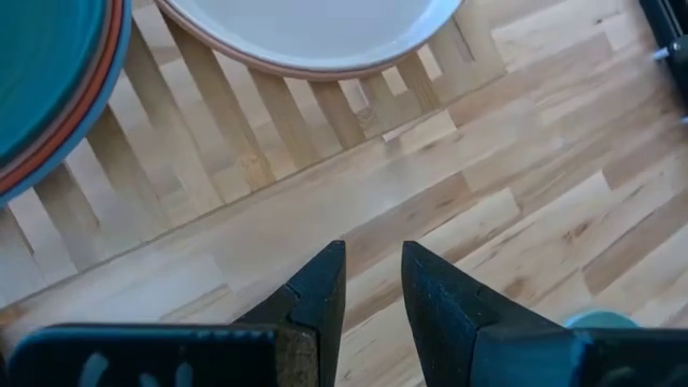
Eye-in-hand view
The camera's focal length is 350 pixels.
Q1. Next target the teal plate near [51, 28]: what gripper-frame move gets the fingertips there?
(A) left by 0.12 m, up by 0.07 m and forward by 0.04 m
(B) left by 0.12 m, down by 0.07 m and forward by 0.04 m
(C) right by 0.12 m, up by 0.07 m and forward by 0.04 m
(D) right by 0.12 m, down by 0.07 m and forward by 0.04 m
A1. A

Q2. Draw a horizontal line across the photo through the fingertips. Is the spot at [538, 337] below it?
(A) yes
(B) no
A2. A

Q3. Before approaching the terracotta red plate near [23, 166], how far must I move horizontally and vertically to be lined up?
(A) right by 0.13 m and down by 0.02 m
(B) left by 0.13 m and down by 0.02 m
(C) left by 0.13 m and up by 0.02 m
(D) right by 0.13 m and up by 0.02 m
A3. C

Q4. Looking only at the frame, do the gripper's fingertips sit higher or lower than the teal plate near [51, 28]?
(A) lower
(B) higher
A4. A

